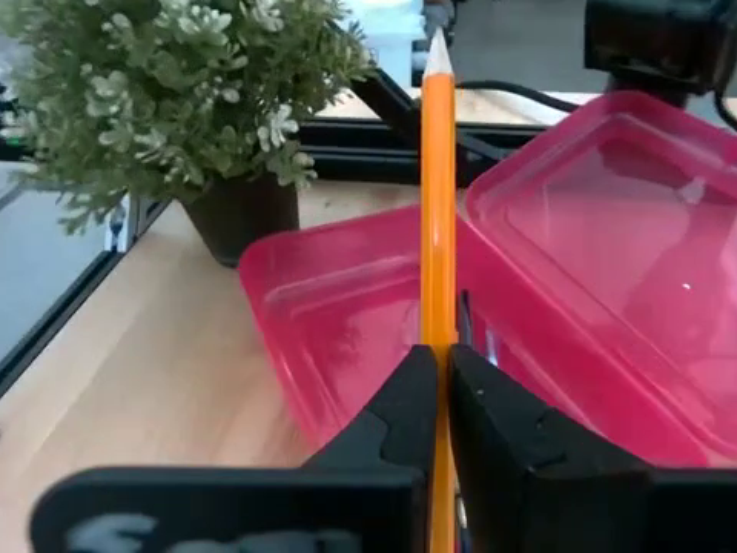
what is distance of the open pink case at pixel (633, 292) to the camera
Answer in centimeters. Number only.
24.8
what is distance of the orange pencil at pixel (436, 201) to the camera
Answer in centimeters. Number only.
11.0
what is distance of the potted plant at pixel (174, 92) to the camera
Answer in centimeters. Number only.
22.0
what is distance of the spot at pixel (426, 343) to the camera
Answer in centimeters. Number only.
10.5
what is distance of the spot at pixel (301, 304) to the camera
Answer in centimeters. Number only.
29.3
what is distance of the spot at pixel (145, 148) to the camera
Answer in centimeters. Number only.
21.9
